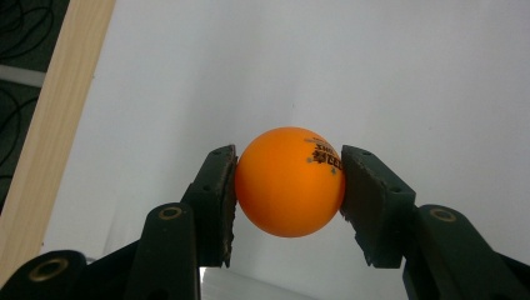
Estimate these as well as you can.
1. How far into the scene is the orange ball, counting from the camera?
I'd estimate 3.0 inches.
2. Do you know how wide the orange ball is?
1.3 inches wide.
